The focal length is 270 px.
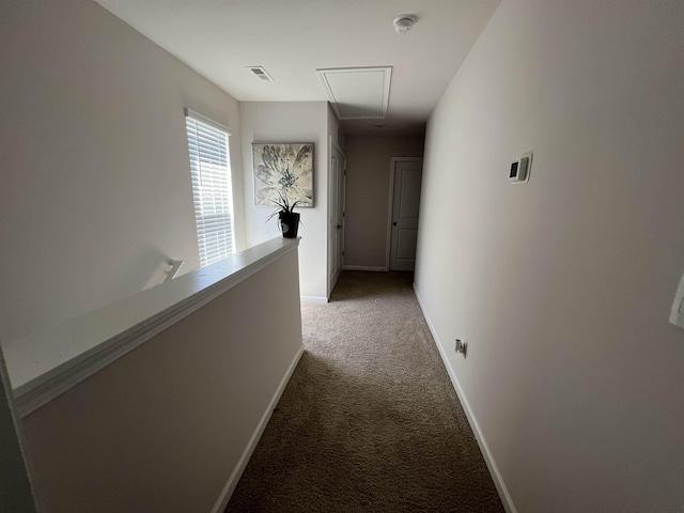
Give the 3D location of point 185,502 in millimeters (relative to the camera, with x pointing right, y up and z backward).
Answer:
(-542, -853, -946)

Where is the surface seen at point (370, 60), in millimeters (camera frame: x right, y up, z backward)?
(219, 1513, -2107)

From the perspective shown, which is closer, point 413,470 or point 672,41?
point 672,41

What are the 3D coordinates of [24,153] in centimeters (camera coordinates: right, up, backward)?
(-145, 47, -125)

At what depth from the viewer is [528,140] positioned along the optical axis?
1.15 m

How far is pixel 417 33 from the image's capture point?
176cm

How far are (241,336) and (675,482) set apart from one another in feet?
4.58

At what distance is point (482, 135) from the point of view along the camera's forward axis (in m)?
1.67

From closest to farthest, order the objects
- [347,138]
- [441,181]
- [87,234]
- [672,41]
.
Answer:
[672,41]
[87,234]
[441,181]
[347,138]

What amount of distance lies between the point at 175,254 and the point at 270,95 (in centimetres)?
196

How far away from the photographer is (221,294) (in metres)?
1.13

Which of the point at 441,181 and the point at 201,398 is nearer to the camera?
the point at 201,398

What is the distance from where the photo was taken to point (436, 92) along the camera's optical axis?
2.71 metres

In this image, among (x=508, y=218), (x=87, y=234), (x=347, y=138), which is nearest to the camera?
(x=508, y=218)

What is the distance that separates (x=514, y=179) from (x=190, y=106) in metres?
2.56

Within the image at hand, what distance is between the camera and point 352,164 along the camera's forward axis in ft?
15.8

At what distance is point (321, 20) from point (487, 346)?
6.98 feet

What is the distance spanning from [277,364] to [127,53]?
7.34 ft

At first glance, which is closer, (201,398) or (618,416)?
(618,416)

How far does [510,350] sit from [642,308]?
0.67m

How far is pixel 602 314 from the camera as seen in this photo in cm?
74

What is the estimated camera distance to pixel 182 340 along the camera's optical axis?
2.97ft

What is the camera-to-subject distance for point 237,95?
2998mm
